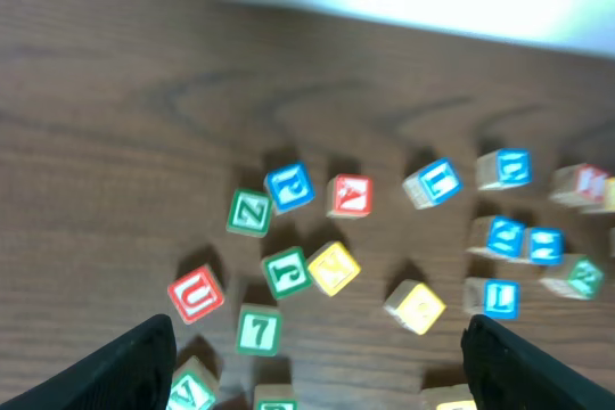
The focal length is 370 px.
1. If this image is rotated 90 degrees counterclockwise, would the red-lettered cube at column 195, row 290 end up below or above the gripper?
Below
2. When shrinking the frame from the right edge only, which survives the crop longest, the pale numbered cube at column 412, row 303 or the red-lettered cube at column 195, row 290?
The red-lettered cube
